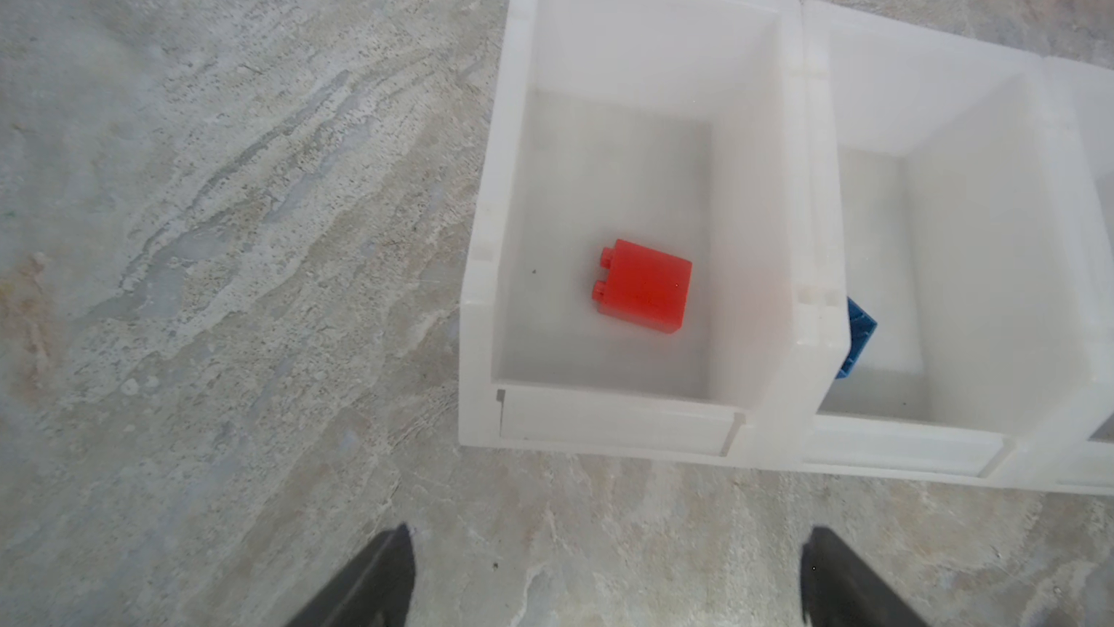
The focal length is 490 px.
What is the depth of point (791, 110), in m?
0.20
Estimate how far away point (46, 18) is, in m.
0.23
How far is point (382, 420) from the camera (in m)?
0.21
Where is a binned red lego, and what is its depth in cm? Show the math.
Position in the image: (643, 292)
Edge pixels: (608, 275), (686, 299)
Size in the image = sqrt((686 - 608)^2 + (299 - 275)^2) = 82 px
True size ≈ 3.8 cm
Depth = focal length * true size / size in the image = 490 * 3.8 / 82 = 22.7 cm
